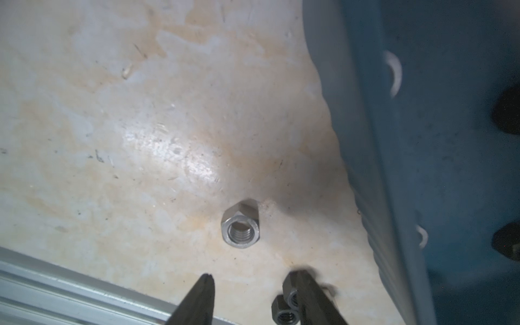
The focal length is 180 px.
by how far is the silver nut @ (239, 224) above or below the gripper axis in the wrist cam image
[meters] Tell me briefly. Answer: 0.004 metres up.
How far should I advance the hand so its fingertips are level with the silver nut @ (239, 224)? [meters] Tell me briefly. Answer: Still 0.032 metres.
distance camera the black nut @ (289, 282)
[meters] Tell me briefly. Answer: About 0.139 metres.
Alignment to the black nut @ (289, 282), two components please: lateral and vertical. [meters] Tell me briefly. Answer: Shift it 0.025 metres to the right and 0.044 metres down.
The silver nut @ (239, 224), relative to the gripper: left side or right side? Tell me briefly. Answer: Left, no doubt.
